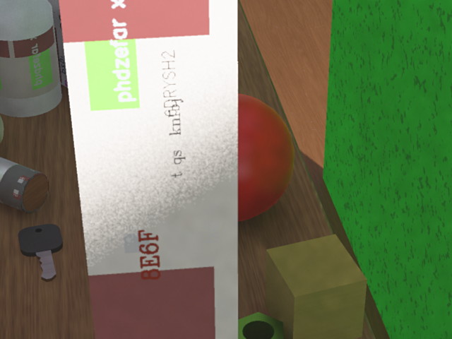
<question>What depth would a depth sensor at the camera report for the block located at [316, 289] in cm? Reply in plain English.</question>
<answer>From the viewpoint of this photo, the block located at [316, 289] is 52.4 cm away.</answer>
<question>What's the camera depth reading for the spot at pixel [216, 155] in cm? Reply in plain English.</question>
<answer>From the lens, the spot at pixel [216, 155] is about 33.4 cm away.</answer>
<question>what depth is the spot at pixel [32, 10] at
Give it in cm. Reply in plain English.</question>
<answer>The estimated depth of the spot at pixel [32, 10] from the camera is 70.2 cm.</answer>
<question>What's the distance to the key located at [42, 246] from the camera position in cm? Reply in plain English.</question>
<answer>From the viewpoint of this photo, the key located at [42, 246] is 61.2 cm away.</answer>
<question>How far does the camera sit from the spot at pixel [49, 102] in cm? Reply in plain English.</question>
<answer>The camera is separated from the spot at pixel [49, 102] by 74.0 cm.</answer>
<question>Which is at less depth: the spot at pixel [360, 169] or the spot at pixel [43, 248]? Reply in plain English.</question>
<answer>Between the spot at pixel [360, 169] and the spot at pixel [43, 248], the one more in the foreground is the spot at pixel [43, 248].</answer>
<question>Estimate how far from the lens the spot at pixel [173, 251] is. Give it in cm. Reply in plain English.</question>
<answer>The spot at pixel [173, 251] sits 35.4 cm from the camera.</answer>
